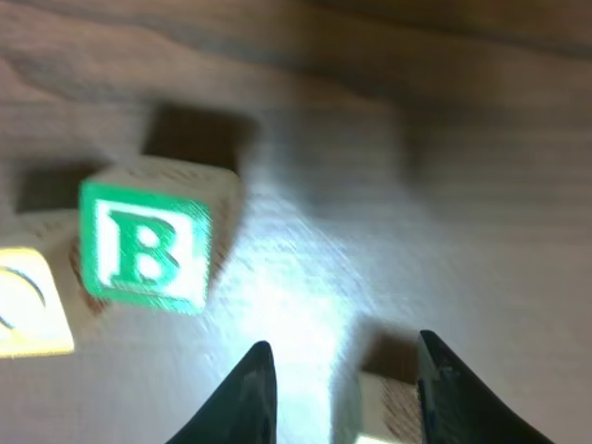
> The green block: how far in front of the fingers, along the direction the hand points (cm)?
1.5 centimetres.
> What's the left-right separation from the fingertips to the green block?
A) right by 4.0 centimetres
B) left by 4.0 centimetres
B)
